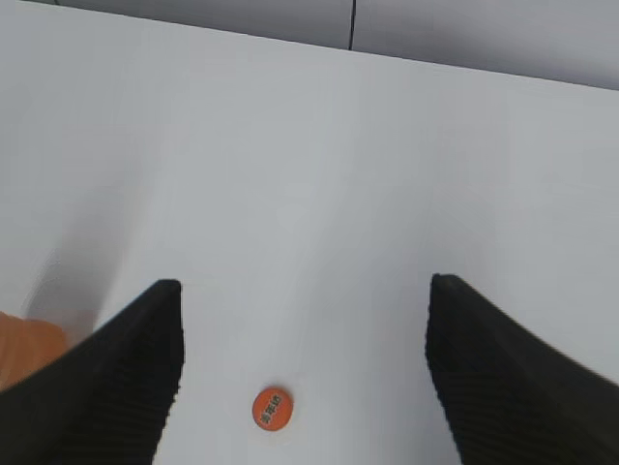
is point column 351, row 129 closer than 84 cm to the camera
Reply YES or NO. YES.
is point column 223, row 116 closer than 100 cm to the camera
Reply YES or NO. YES.
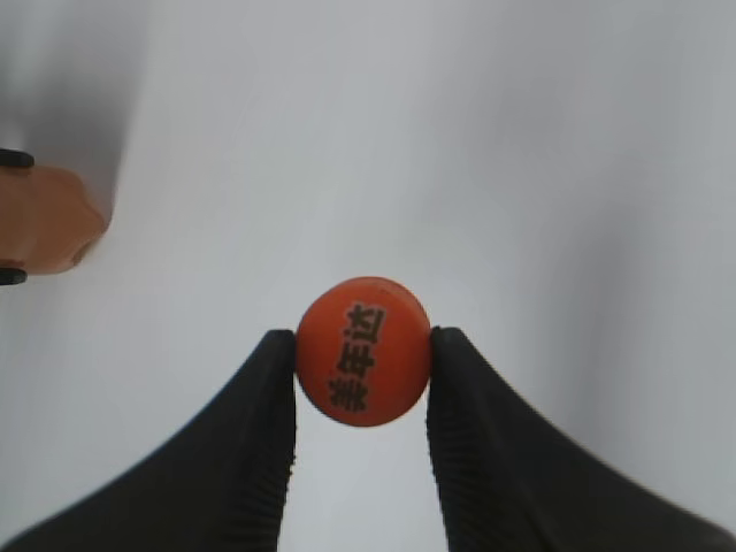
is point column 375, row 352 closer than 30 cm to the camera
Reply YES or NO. YES.
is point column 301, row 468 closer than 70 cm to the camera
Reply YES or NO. YES.
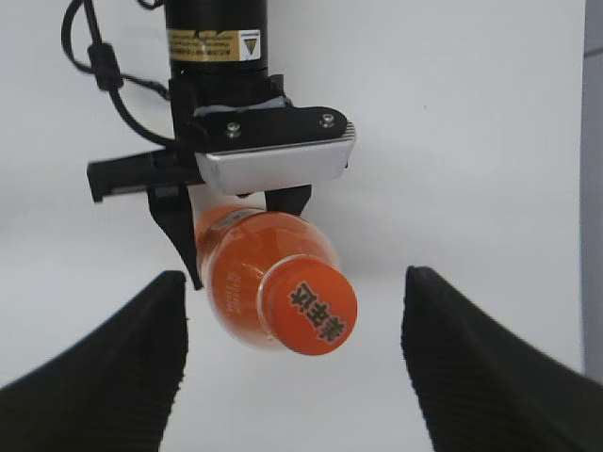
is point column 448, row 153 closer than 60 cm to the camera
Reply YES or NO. YES.
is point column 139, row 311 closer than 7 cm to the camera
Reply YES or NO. NO.
